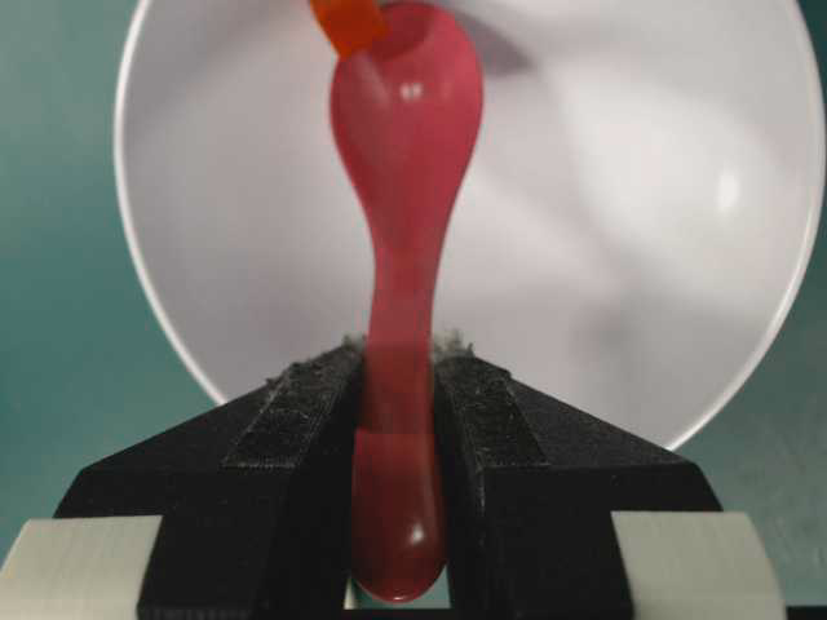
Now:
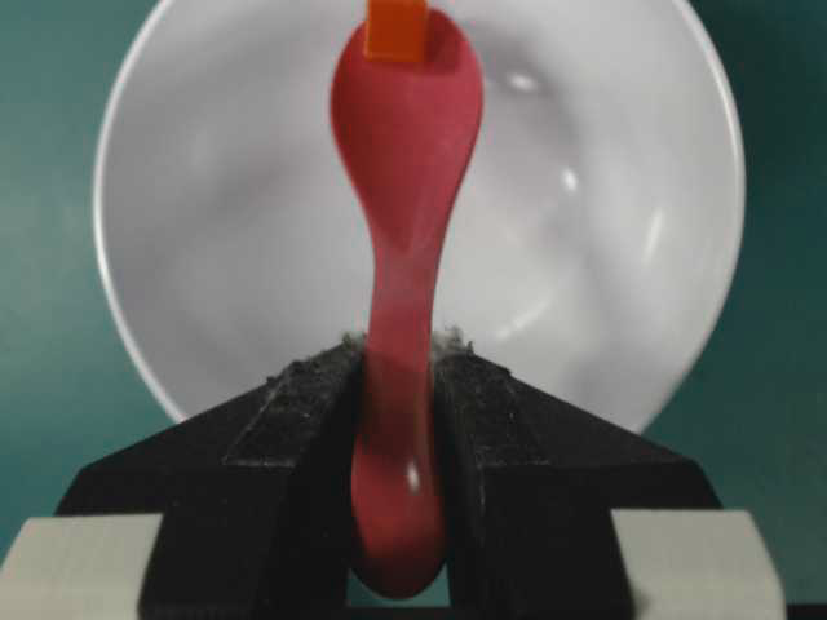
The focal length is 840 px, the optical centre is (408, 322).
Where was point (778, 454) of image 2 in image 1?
[820, 410]
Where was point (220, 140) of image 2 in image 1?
[243, 87]
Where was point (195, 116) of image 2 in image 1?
[215, 70]
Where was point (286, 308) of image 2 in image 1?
[322, 257]
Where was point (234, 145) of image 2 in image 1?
[259, 90]
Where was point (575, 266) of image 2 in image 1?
[627, 223]
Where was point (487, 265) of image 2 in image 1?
[533, 210]
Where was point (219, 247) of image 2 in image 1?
[249, 199]
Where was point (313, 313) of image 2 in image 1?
[350, 260]
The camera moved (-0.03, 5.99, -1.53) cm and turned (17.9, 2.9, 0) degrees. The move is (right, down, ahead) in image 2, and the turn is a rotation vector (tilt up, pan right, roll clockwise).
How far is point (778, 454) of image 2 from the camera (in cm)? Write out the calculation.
In image 1: (820, 410)
Lens distortion: small
With the camera's turn undone = (820, 410) rotated by (-17.9, -2.9, 0) degrees = (801, 688)
Disparity in y = 688 - 454 = 234 px
Pixels from centre = 688 - 322 = 366 px
Depth = (focal length * move down - pixels from centre * move ahead) / disparity = (840 * 5.99 - 366 * (-1.53)) / 234 = (5031.6 - (-559.98)) / 234 = 5591.58 / 234 = 23.9 cm
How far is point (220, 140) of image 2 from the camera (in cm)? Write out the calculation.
In image 1: (243, 87)
Lens distortion: small
With the camera's turn undone = (243, 87) rotated by (-17.9, -2.9, 0) degrees = (205, 354)
Disparity in y = 354 - 140 = 214 px
Pixels from centre = 354 - 322 = 32 px
Depth = (focal length * move down - pixels from centre * move ahead) / disparity = (840 * 5.99 - 32 * (-1.53)) / 214 = (5031.6 - (-48.96)) / 214 = 5080.56 / 214 = 23.7 cm
